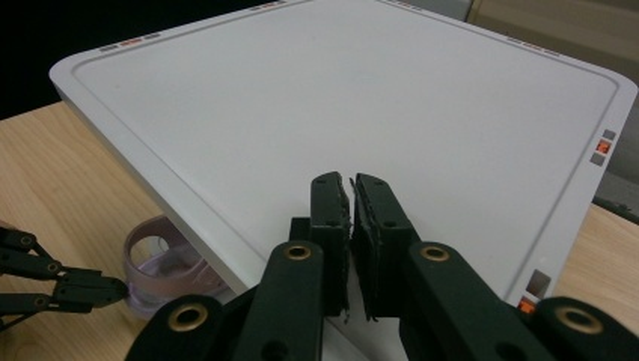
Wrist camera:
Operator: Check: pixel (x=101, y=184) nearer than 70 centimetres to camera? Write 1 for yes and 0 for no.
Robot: 1
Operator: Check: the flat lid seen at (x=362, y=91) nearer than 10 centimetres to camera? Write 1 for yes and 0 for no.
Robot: 0
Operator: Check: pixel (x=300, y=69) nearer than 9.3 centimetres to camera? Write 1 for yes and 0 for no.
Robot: 0
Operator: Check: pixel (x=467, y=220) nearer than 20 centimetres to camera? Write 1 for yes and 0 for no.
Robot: 1
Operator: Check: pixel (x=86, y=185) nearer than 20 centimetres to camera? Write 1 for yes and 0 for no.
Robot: 0
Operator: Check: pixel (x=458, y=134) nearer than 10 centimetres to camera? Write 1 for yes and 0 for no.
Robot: 0
